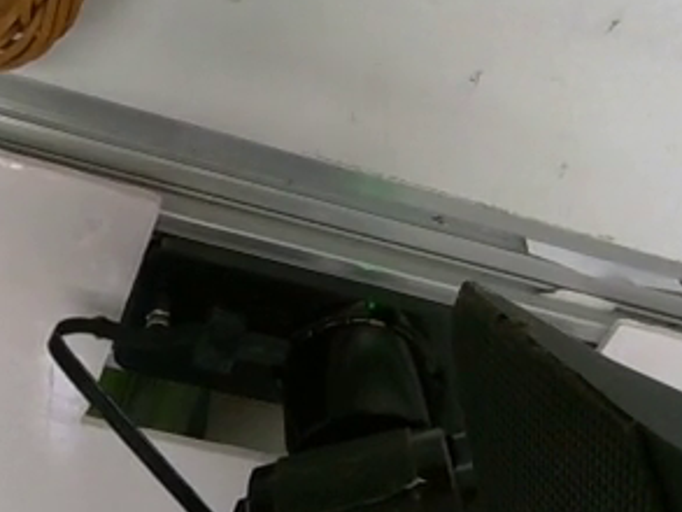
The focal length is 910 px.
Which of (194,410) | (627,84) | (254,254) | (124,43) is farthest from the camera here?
(194,410)

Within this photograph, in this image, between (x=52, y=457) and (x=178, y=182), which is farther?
(x=52, y=457)

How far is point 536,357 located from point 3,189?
0.275 meters

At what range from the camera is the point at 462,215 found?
38.2 cm

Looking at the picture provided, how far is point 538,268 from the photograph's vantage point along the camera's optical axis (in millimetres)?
410

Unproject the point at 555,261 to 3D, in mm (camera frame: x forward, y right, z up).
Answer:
(409, 91, -2)

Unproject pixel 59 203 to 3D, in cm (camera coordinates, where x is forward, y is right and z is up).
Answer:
(34.6, -11.0, 2.0)

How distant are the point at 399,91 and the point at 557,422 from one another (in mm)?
242

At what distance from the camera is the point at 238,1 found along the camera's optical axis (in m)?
0.309

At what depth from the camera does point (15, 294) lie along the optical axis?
1.216 feet

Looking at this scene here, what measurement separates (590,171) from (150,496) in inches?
10.28

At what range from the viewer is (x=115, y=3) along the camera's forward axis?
304 millimetres

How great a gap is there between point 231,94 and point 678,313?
0.741 feet

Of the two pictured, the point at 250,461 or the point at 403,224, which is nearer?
the point at 403,224

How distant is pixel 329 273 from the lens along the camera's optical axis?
382 millimetres

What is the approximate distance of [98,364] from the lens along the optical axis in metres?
0.398

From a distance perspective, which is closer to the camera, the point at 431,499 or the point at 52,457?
the point at 431,499

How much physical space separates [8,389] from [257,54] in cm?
19.7

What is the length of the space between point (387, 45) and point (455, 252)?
10.6 centimetres

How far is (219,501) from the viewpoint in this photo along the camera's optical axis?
0.465 meters

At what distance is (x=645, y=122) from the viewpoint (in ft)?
1.169

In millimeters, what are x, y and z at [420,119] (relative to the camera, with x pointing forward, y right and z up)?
(346, 29, 51)

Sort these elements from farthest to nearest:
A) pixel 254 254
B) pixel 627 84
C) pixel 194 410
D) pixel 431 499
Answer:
pixel 194 410 → pixel 254 254 → pixel 627 84 → pixel 431 499
